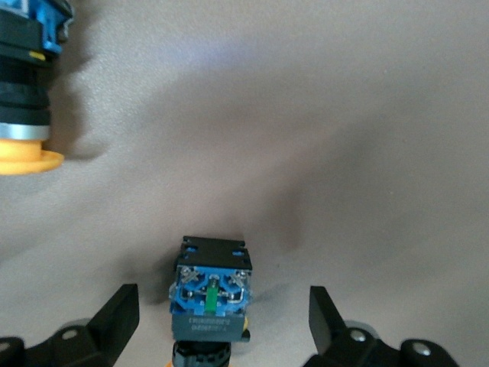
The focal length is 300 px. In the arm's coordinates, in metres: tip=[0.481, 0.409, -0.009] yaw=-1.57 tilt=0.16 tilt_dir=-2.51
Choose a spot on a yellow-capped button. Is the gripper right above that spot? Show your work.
Yellow-capped button: pixel (210, 295)
Going straight down, the gripper lands at: (226, 292)
Offset right in the image ≈ -0.008 m
Offset up in the image ≈ 0.019 m
Image right, in the arm's axes = (cos(yaw), sin(yaw)) = (cos(-1.57), sin(-1.57)) = (0.001, -1.000)
Image up, in the arm's axes = (-sin(yaw), cos(yaw)) = (1.000, 0.001)
Move = offset right · image right + offset up · image up = -0.008 · (0.001, -1.000) + 0.019 · (1.000, 0.001) = (0.019, 0.008) m
New position = tip + move = (0.481, 0.409) + (0.019, 0.008) = (0.500, 0.417) m
Distance to move = √(0.019² + 0.008²) = 0.021 m
Lined up (within 0.02 m)? 0.021 ≥ 0.02, so no
